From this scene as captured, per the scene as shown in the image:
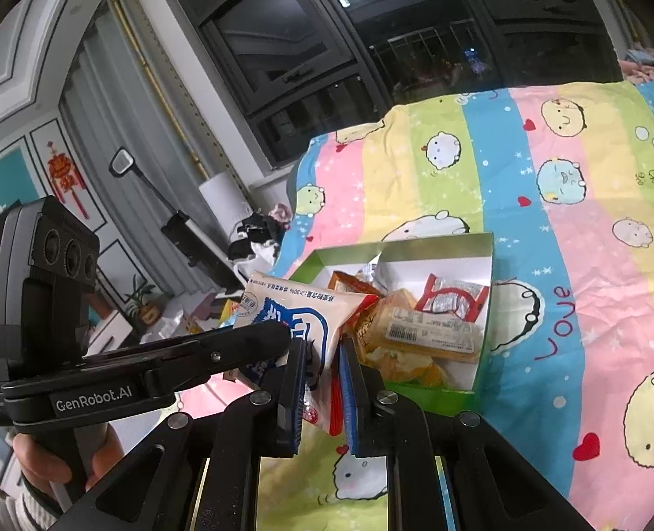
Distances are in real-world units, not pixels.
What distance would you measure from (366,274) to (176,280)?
2.06 m

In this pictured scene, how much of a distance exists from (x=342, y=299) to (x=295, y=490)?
209mm

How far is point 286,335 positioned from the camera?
0.420 ft

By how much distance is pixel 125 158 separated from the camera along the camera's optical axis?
3.208ft

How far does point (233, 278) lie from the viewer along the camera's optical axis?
4.719 feet

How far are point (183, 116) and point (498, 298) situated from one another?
145.5 centimetres

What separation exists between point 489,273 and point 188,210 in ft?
5.18

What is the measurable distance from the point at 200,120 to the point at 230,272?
33.52 inches

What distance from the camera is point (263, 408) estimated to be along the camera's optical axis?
0.07 metres

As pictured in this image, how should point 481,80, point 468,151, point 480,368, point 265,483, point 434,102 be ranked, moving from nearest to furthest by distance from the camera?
1. point 480,368
2. point 265,483
3. point 468,151
4. point 434,102
5. point 481,80

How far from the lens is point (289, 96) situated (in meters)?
1.10

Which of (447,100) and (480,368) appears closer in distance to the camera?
(480,368)

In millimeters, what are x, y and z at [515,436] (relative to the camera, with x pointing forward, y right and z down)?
(147, 154, 135)

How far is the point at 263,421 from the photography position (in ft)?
0.23

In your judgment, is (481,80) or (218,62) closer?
(481,80)

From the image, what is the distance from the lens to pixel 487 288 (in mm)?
288

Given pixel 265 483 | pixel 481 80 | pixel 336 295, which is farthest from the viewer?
pixel 481 80

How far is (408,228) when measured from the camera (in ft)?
1.63

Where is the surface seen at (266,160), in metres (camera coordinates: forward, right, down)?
(1.328, -0.316, -0.555)

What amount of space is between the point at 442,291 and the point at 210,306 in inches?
58.39

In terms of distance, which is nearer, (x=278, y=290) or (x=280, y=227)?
(x=278, y=290)

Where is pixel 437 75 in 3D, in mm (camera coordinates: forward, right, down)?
(895, 480, -828)

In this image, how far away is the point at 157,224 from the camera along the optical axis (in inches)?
64.68
